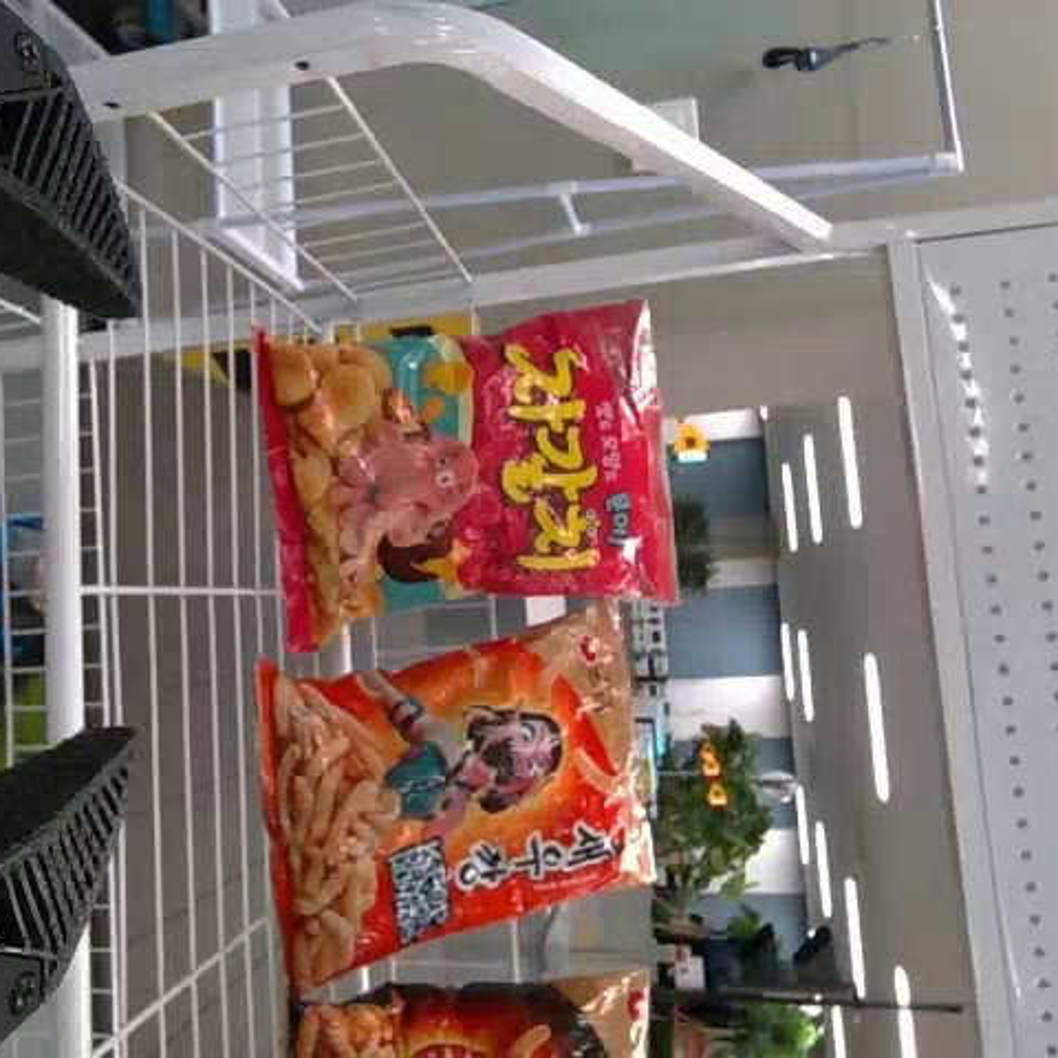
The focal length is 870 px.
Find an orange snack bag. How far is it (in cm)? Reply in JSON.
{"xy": [585, 1015], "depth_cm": 44.6}
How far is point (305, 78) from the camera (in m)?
0.313
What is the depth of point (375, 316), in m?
0.537
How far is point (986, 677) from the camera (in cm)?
45.9
